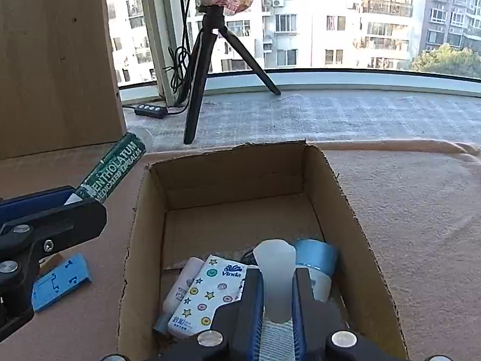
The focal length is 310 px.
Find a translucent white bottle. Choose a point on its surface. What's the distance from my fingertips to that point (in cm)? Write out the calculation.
Where the fingertips would meet: pixel (279, 283), depth ≈ 12.9 cm
Translucent white bottle: pixel (274, 277), depth ≈ 11.4 cm
Forward = object depth - fingertip depth = 11.4 - 12.9 = -1.5 cm
Right of the fingertips ≈ -0.2 cm
Down from the fingertips ≈ -0.7 cm
Distance = √(forward² + right² + down²) = √((-1.5)² + (-0.2)² + (-0.7)²) = 1.7 cm
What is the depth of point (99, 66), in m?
0.386
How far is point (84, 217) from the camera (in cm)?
12.4
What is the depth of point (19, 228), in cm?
8.7
